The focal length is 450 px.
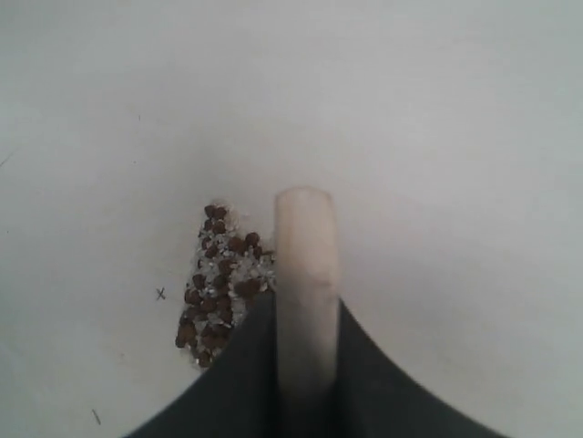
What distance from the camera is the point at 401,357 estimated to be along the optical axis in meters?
0.174

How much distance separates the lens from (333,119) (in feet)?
0.678

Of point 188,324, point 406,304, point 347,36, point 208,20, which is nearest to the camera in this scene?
point 406,304

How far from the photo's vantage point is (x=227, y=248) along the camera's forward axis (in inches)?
9.36

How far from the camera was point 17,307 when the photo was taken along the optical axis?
0.410 m

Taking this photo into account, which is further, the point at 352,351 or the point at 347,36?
the point at 347,36

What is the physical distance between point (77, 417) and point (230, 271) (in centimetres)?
19.5

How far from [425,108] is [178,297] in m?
0.175

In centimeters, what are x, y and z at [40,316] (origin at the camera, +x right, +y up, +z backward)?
(-20.8, -9.5, -37.8)

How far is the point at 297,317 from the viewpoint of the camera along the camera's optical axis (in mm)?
78

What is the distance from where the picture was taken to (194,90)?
0.908 ft

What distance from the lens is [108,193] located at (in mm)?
330

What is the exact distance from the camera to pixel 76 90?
38.0 cm

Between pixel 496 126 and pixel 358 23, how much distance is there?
8.1 centimetres

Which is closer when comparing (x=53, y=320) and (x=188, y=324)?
(x=188, y=324)

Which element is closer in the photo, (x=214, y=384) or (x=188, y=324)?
(x=214, y=384)

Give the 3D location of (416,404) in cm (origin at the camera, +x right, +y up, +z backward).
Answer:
(1.9, -3.1, -6.8)

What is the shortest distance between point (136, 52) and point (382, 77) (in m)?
0.207

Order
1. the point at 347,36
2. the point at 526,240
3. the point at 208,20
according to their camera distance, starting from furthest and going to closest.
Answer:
the point at 208,20, the point at 347,36, the point at 526,240

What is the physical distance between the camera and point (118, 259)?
31.1 cm

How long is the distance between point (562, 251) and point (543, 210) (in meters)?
0.014

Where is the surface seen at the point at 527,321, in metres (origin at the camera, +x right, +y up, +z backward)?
(0.078, -0.039, -0.148)

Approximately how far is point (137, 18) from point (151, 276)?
18.6 centimetres
